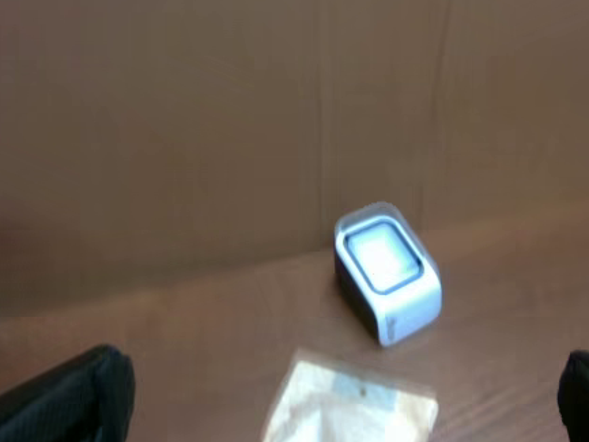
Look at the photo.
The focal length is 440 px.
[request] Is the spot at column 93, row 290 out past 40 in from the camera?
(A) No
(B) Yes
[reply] (A)
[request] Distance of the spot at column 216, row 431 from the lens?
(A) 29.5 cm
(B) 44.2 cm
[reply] (B)
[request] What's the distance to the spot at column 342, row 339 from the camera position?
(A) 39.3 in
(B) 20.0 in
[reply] (B)
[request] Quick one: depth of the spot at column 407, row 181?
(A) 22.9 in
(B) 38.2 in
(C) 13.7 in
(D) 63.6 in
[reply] (A)
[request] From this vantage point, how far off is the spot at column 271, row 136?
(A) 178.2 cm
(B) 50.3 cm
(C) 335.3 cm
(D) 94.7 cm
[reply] (B)
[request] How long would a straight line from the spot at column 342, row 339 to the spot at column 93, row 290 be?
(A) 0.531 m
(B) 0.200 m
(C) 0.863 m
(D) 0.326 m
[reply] (D)
